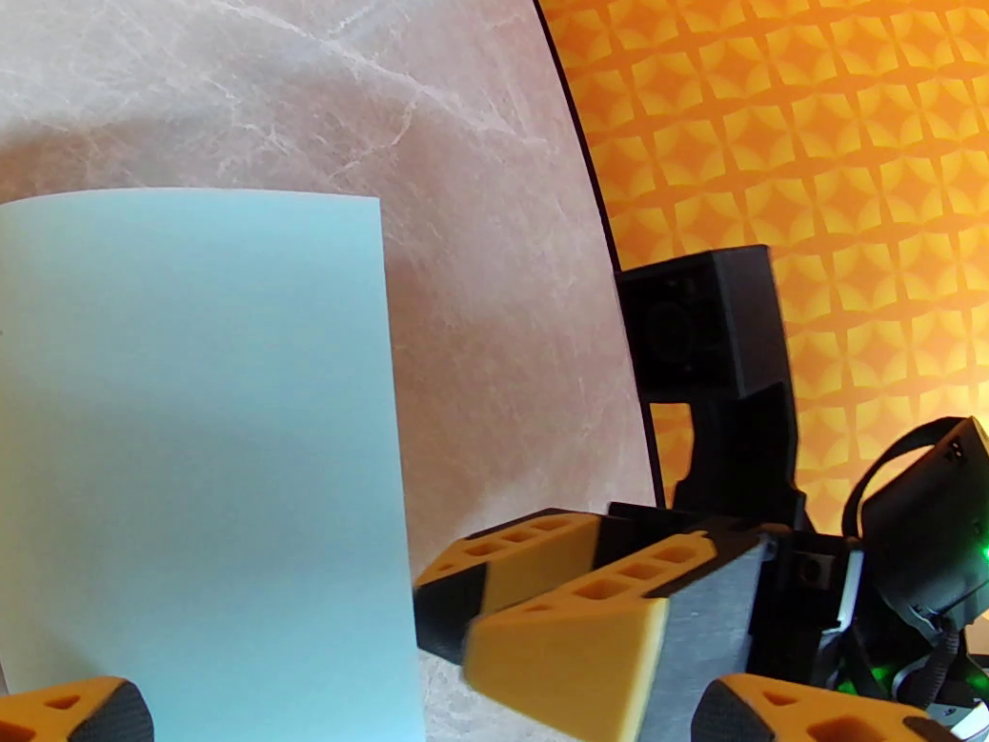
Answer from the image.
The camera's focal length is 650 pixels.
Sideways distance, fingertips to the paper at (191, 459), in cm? 2.9 left
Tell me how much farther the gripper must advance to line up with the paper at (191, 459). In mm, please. 29
